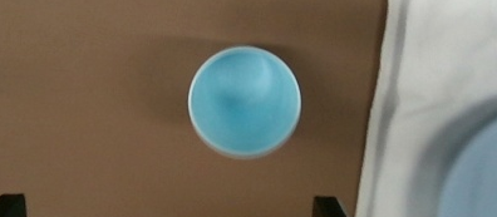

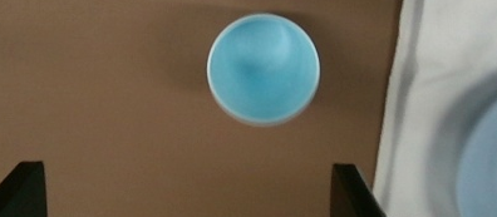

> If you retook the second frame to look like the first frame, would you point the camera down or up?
up
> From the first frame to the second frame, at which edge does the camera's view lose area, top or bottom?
top
